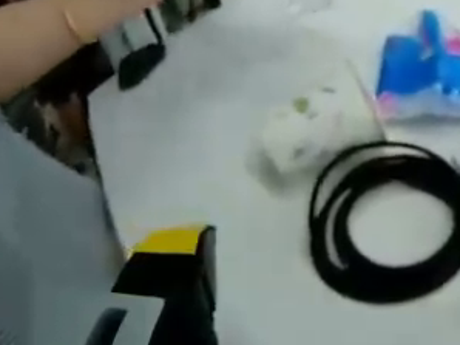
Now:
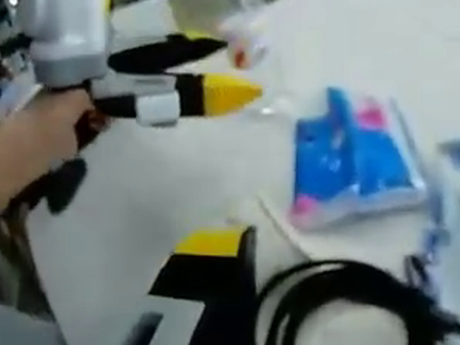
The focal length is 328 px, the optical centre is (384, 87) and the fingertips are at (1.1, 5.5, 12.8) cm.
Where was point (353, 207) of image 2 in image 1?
[429, 109]
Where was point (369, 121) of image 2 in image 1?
[453, 47]
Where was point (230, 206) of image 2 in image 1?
[315, 87]
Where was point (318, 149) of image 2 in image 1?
[405, 58]
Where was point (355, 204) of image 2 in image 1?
[431, 107]
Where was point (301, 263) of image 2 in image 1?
[376, 141]
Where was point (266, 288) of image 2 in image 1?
[338, 156]
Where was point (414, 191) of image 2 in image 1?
out of view
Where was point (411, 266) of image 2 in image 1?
out of view
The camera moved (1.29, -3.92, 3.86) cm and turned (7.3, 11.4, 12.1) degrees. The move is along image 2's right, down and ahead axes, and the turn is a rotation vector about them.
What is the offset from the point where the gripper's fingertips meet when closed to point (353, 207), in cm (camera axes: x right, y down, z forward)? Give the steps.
In image 1: (429, 109)
Lens distortion: too large to triangulate
Estimated depth ~ 21.7 cm
Right of the camera ~ -2.2 cm
Down from the camera ~ 8.3 cm
From the fingertips = (right, down, depth) - fingertips = (-2.2, 8.3, 21.7) - (1.1, 5.5, 12.8) = (-3.3, 2.8, 8.9) cm
Between the fingers? no
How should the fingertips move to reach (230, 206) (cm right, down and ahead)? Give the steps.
In image 1: (315, 87)
Lens distortion: too large to triangulate
Estimated depth ~ 25.8 cm
Right of the camera ~ -13.9 cm
Down from the camera ~ 10.7 cm
From the fingertips = (right, down, depth) - fingertips = (-13.9, 10.7, 25.8) - (1.1, 5.5, 12.8) = (-15.0, 5.2, 13.0) cm
Between the fingers? no
